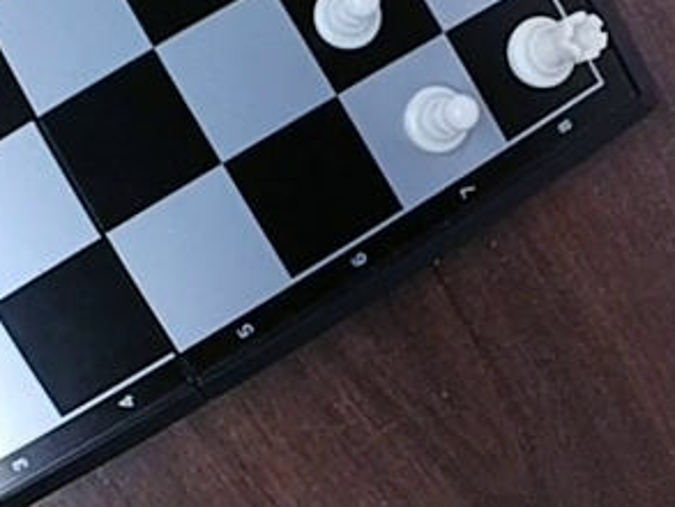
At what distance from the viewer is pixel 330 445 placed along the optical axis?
0.205 metres

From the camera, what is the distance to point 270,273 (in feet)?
0.598

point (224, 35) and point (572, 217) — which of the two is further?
point (572, 217)

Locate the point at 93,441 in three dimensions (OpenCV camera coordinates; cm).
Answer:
(-5.8, 4.6, 17.8)

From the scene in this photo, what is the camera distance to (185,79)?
175 mm

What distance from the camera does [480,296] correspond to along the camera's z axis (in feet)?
0.686

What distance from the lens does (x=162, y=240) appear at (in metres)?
0.177

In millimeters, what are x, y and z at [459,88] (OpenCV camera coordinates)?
(30, -40, 187)

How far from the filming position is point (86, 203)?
173 millimetres

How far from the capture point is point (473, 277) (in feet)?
0.684

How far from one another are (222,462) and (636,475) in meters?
0.124

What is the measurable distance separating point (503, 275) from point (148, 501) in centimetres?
11.2

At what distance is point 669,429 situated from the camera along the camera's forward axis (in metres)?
0.224

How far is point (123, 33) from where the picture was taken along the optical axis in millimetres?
171

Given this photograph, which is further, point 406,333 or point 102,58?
point 406,333

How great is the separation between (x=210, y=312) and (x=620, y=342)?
11.9 centimetres

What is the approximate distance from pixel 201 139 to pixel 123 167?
0.76 inches

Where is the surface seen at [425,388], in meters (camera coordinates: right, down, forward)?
(0.023, 0.036, 0.208)

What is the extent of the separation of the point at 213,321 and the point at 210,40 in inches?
2.58

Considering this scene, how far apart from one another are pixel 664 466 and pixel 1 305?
0.195 metres

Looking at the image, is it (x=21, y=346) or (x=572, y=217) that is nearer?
(x=21, y=346)
